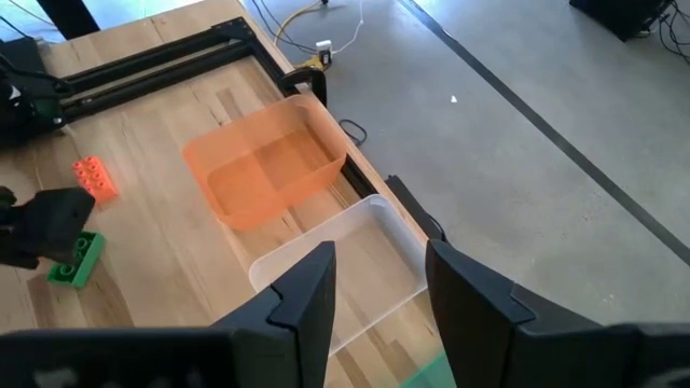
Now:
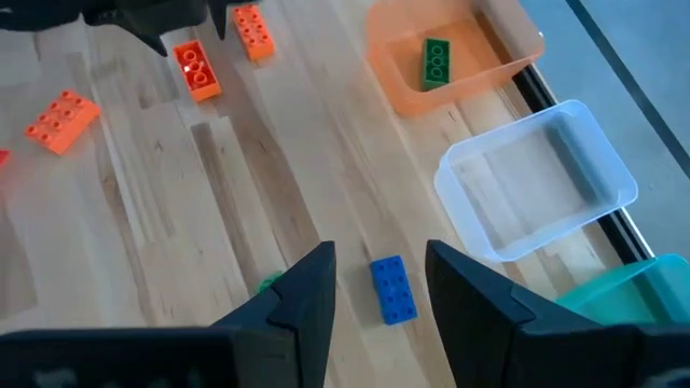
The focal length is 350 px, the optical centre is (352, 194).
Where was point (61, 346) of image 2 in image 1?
on the gripper
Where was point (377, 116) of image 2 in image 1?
[214, 236]
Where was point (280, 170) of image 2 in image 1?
[116, 308]
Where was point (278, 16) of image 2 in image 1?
[123, 161]
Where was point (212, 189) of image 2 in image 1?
hidden
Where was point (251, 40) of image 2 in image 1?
[88, 189]
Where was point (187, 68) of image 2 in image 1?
hidden
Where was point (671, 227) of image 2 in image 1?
[617, 252]
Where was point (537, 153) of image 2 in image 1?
[369, 242]
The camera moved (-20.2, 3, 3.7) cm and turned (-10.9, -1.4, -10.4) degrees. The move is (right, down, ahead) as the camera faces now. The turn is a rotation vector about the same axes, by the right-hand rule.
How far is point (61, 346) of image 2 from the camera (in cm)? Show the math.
Match in image 1: it moves with the camera, so can't triangulate
Estimated depth ≈ 3.5 cm
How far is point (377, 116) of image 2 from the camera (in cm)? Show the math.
Match in image 1: (214, 236)
Lens distortion: small
With the camera's turn undone = (214, 236) rotated by (10.9, 1.4, 10.4) degrees = (224, 145)
Parallax in x = 224 - 377 = -153 px
Pixels from centre = 224 - 352 = -128 px
Depth = (focal length × move right - pixels from centre × move ahead) / parallax = (350 × (-20.2) - (-128) × 3.7) / (-153) = (-7070 - (-473.6)) / (-153) = -6596.4 / (-153) = 43.1 cm
